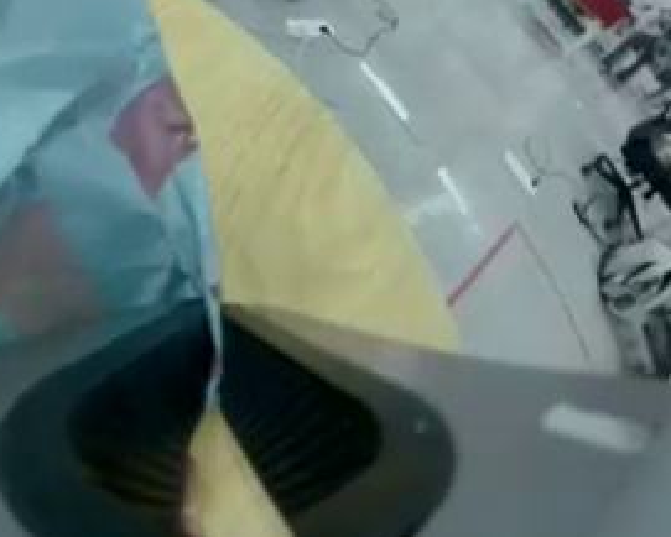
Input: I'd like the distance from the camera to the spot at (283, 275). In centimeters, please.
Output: Its depth is about 14.6 cm.
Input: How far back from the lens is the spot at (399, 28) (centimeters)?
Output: Estimated at 170.2 cm.
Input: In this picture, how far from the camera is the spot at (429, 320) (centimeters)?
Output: Roughly 18.3 cm.
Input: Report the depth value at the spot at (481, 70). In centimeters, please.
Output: 202.8 cm or so.
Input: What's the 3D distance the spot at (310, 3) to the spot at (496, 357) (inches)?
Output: Estimated: 61.1 in.
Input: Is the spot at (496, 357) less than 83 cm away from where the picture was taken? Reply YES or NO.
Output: NO
